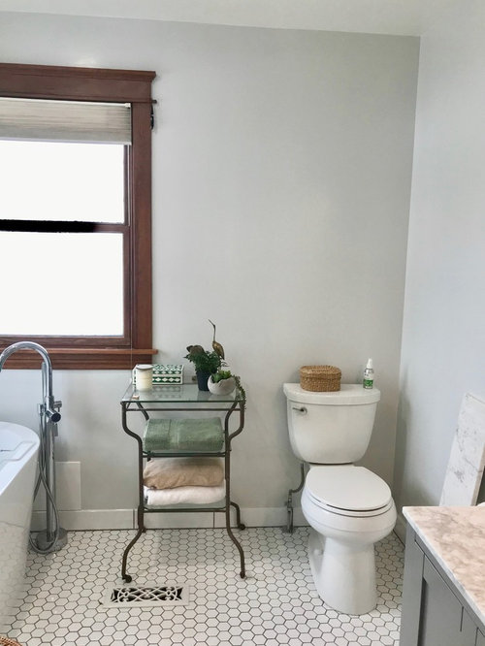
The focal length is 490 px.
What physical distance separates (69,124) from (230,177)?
0.79m

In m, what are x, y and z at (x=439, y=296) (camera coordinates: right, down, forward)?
(0.88, -0.12, 2.18)

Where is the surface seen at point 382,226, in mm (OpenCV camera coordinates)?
(709, -488, 2479)

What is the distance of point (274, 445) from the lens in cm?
259

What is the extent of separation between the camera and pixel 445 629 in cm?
106

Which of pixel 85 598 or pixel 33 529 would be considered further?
pixel 33 529

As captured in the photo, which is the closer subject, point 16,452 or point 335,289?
point 16,452

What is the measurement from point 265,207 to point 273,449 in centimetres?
125

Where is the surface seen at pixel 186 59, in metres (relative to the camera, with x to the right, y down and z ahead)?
(-0.26, -1.24, 2.31)

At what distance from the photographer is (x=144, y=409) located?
86.4 inches

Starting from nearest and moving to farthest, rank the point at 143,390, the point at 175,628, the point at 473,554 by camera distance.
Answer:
the point at 473,554 → the point at 175,628 → the point at 143,390

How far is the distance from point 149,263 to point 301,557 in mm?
1610

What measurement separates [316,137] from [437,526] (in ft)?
6.08

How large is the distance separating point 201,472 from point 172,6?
2.05 m

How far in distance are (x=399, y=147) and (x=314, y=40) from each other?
0.65 m

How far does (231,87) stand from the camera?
2340 millimetres

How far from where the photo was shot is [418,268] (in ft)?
7.83

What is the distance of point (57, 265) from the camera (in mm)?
2482

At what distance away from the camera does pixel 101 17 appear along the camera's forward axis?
7.38 feet

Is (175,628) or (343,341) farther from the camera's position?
(343,341)

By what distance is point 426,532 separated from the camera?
117 cm

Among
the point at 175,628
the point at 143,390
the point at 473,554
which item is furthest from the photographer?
the point at 143,390

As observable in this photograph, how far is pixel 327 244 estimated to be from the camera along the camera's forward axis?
247cm
